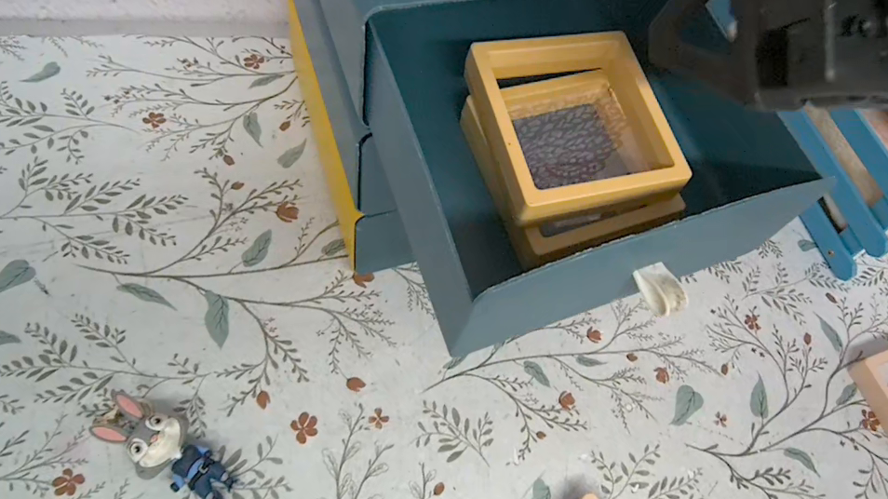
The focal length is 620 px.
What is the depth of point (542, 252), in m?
0.286
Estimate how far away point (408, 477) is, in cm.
38.2
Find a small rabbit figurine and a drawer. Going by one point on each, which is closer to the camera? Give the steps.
Small rabbit figurine: pixel (135, 426), depth ≈ 34.3 cm
Drawer: pixel (544, 298), depth ≈ 25.4 cm
Compare the depths: 25.4 < 34.3
Closer: drawer
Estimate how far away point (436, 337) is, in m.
0.432
